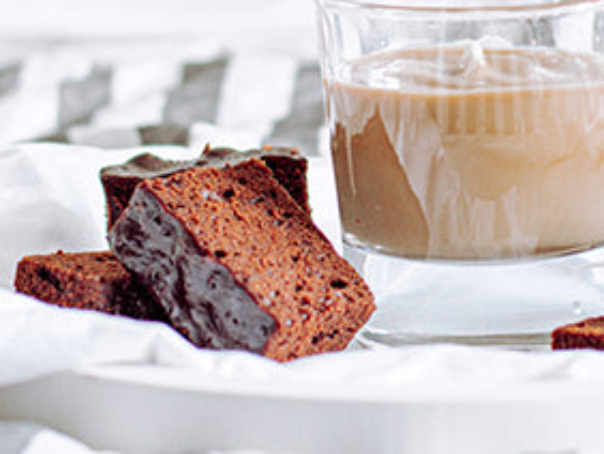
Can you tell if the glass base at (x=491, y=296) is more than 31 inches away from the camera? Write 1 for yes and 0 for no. 0
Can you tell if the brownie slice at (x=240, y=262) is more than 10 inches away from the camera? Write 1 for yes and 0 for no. 1
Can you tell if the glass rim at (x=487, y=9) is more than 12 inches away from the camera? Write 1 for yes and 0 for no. 1
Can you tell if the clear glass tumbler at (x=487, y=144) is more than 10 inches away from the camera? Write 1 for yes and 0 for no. 1
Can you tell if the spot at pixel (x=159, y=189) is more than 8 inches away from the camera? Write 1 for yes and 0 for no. 1
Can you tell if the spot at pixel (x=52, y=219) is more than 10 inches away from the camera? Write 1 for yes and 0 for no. 1
